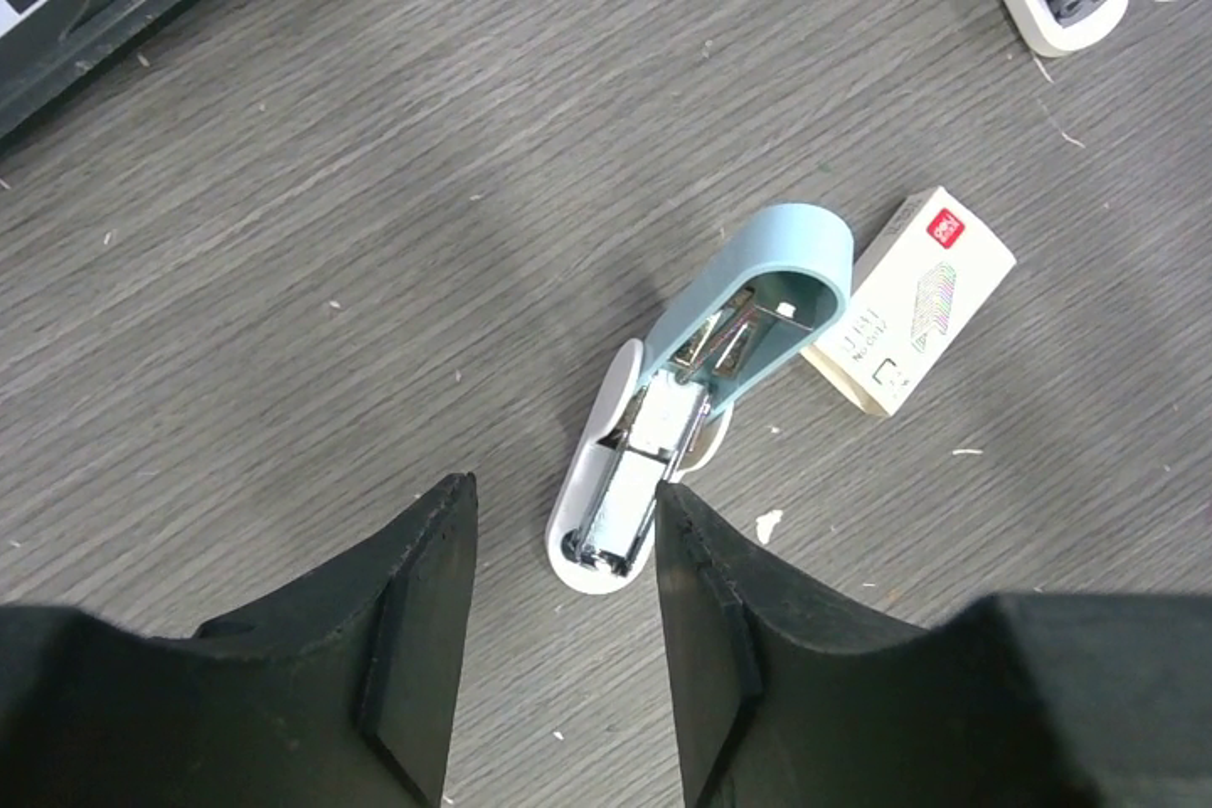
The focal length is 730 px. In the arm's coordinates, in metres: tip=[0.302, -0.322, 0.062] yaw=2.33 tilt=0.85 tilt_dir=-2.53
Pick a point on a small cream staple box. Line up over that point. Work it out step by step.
Small cream staple box: at (930, 270)
Where the gripper would land: (538, 469)
Error right in the picture ≈ 0.100 m
Error up in the picture ≈ 0.053 m
Picture right, in the arm's axes = (cos(yaw), sin(yaw)) = (cos(2.33), sin(2.33)) = (-0.688, 0.725)
Picture up, in the arm's axes = (-sin(yaw), cos(yaw)) = (-0.725, -0.688)
Move = error right * picture right + error up * picture up = 0.100 * (-0.688, 0.725) + 0.053 * (-0.725, -0.688) = (-0.107, 0.036) m
Goal = tip + move = (0.302, -0.322) + (-0.107, 0.036) = (0.195, -0.286) m
Distance to move = sqrt((-0.107)^2 + 0.036^2) = 0.113 m
Lined up before moving (within 0.02 m)? 0.113 >= 0.02, so no
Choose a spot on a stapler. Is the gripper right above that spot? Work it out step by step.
Stapler: at (766, 295)
Where the gripper would land: (538, 469)
Error right in the picture ≈ 0.039 m
Error up in the picture ≈ 0.041 m
Picture right, in the arm's axes = (cos(yaw), sin(yaw)) = (cos(2.33), sin(2.33)) = (-0.688, 0.725)
Picture up, in the arm's axes = (-sin(yaw), cos(yaw)) = (-0.725, -0.688)
Move = error right * picture right + error up * picture up = 0.039 * (-0.688, 0.725) + 0.041 * (-0.725, -0.688) = (-0.057, 0.000) m
Goal = tip + move = (0.302, -0.322) + (-0.057, 0.000) = (0.245, -0.322) m
Distance to move = sqrt((-0.057)^2 + 0.000^2) = 0.057 m
Lined up (within 0.02 m)? 0.057 >= 0.02, so no
